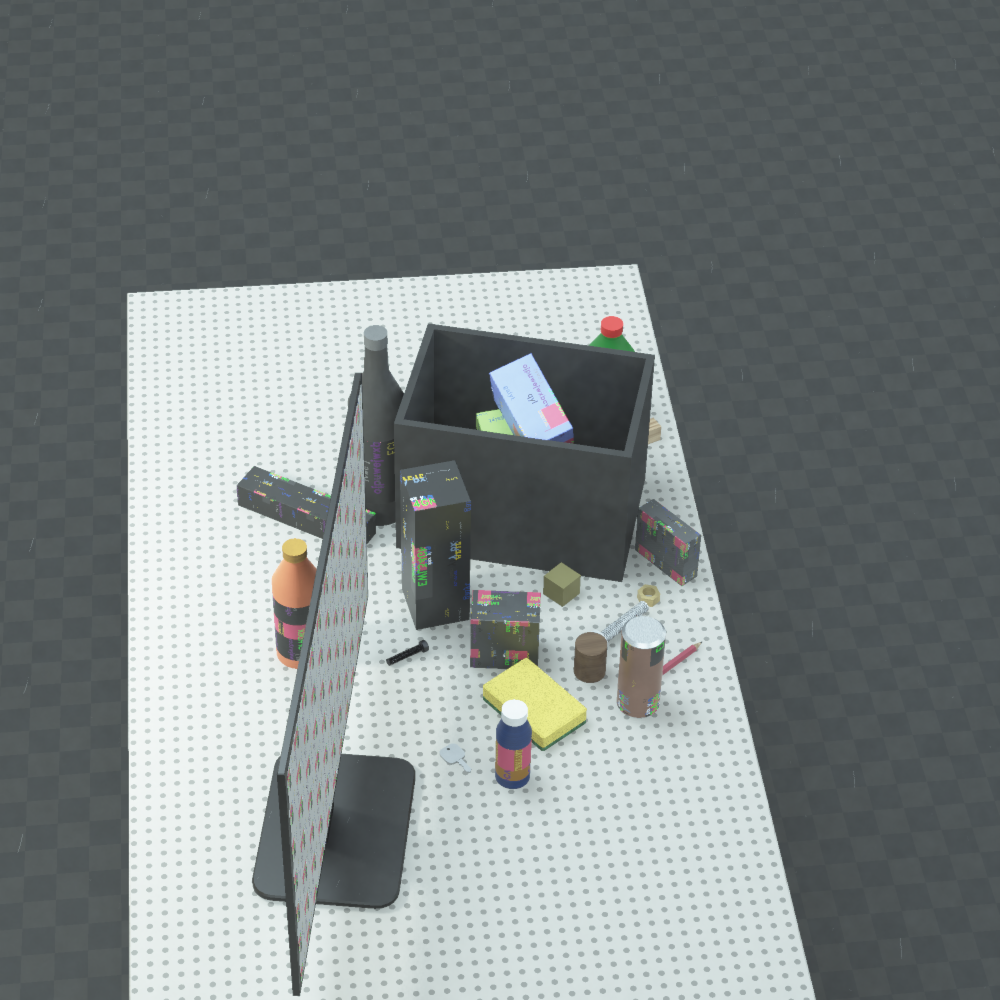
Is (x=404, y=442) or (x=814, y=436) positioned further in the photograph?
(x=814, y=436)

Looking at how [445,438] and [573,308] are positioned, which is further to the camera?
[573,308]

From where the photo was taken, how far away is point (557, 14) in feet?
17.553

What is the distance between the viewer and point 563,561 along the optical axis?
3172mm

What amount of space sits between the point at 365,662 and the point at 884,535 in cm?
140.6

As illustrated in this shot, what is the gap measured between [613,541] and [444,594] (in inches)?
9.06

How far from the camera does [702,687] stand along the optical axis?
119.99 inches

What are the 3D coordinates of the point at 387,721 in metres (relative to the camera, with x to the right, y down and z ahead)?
(-0.138, 0.271, 2.999)

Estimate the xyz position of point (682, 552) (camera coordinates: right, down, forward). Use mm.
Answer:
(233, 67, 3134)

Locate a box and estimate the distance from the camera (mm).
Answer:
[435, 544], 3012 mm

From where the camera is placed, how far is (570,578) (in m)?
3.133

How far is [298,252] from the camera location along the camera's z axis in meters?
4.733

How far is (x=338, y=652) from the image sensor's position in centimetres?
273.3

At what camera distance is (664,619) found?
313.0 centimetres

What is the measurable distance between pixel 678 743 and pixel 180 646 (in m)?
0.637

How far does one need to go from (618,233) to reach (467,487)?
1.774m

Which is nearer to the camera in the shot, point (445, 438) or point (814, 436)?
point (445, 438)

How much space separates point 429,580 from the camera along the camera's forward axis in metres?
3.053

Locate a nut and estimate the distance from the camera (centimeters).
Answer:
(651, 592), 315.7 centimeters
